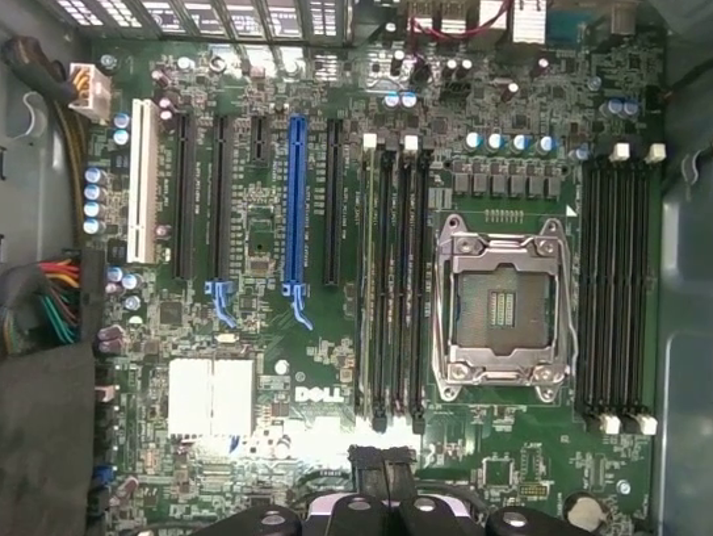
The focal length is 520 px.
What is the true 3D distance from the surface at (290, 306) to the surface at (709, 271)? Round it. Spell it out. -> Twenty-two centimetres.
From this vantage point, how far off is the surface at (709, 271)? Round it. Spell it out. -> Twenty-six centimetres.
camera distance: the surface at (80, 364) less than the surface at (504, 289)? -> Yes.
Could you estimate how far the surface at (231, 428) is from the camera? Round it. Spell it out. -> Twenty-eight centimetres.
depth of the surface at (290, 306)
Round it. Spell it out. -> Twenty-nine centimetres.
